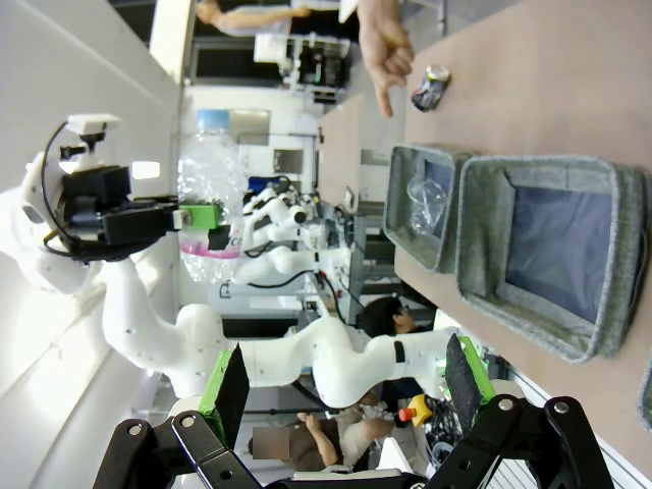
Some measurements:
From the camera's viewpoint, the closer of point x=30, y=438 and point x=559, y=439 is point x=559, y=439.
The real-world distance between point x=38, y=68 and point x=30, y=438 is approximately 7 feet.
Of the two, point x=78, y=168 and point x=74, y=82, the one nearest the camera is point x=78, y=168.
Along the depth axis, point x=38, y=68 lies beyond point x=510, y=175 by 3 feet.
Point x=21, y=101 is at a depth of 5 feet.
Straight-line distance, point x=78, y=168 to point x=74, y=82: 8 feet.
